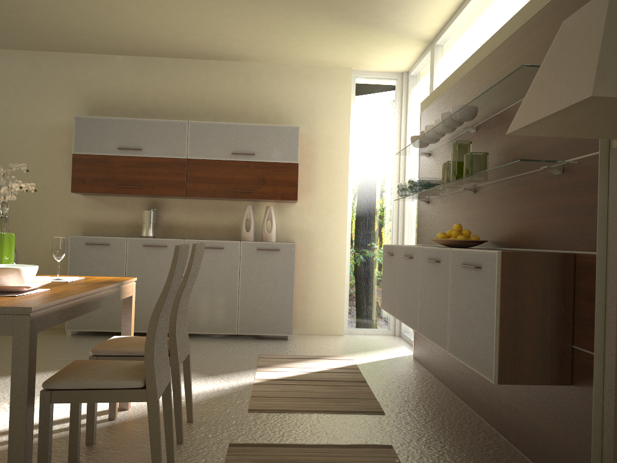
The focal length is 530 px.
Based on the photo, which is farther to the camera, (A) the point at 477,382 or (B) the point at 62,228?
(B) the point at 62,228

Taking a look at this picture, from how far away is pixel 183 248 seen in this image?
7.49 ft

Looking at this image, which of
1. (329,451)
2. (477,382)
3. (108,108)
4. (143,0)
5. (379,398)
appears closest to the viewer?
(329,451)

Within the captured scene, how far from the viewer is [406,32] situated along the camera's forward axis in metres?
4.92

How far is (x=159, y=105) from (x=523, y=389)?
4.69 meters

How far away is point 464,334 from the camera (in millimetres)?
2644

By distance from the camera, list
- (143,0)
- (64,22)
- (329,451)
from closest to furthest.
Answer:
(329,451) < (143,0) < (64,22)

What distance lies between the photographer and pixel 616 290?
5.13 feet

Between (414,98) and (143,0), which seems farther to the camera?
(414,98)

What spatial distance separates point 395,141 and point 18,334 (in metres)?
4.89

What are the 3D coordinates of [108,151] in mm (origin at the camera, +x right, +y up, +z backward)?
(-2046, 824, -5474)

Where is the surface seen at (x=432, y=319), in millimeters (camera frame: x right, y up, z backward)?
(741, -526, -3182)

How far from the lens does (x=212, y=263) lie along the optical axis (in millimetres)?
5523

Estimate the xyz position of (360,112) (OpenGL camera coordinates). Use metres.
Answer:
(0.59, 1.36, -6.10)

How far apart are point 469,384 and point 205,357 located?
2.27 metres

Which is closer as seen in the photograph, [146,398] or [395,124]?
[146,398]

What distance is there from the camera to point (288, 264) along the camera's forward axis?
5571 mm

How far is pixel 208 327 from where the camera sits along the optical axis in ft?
18.1

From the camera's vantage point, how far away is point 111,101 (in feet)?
19.1

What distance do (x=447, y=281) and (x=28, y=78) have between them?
16.8ft

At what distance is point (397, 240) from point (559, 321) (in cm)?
380

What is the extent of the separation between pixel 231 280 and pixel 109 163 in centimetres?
174

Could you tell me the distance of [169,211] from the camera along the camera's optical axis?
19.2ft
